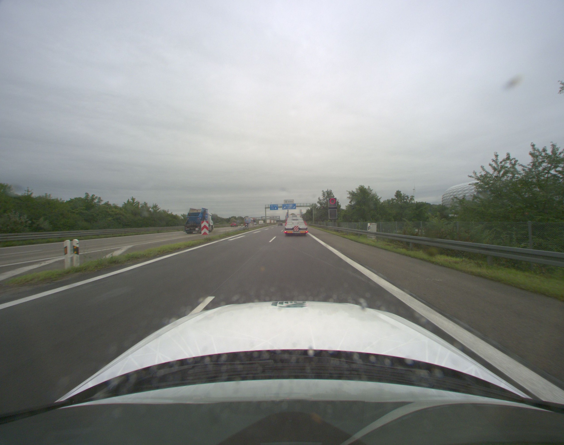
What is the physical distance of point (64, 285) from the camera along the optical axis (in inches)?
211

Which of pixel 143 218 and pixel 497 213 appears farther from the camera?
pixel 143 218

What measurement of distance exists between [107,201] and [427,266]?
39.5 meters

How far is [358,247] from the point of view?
41.0 ft

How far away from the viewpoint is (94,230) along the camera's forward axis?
25.5 metres

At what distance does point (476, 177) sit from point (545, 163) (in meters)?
3.26

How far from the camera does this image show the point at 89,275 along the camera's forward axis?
6.42 metres

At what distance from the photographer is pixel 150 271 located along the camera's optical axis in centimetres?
700

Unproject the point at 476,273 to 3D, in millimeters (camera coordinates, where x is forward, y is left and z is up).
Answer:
(5858, -5289, -1444)

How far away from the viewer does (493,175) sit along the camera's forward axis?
1314cm

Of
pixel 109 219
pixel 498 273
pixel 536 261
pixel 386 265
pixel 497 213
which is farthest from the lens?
pixel 109 219

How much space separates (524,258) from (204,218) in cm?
3287

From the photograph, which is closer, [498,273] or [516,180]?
[498,273]

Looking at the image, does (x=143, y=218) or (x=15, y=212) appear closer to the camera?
(x=15, y=212)

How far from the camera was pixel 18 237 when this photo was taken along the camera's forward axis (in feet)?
52.2

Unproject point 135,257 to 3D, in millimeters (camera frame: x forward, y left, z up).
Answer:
(9091, 6463, -1531)

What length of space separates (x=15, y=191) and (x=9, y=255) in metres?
17.0

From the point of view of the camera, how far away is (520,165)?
471 inches

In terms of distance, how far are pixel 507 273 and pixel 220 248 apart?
11.9 m

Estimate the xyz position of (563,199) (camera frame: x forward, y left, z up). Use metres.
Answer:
(10.31, -13.56, 1.05)

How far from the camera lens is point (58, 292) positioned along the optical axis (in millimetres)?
4939

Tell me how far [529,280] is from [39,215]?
33.4m

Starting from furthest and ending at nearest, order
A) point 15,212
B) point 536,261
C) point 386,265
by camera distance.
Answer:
1. point 15,212
2. point 386,265
3. point 536,261
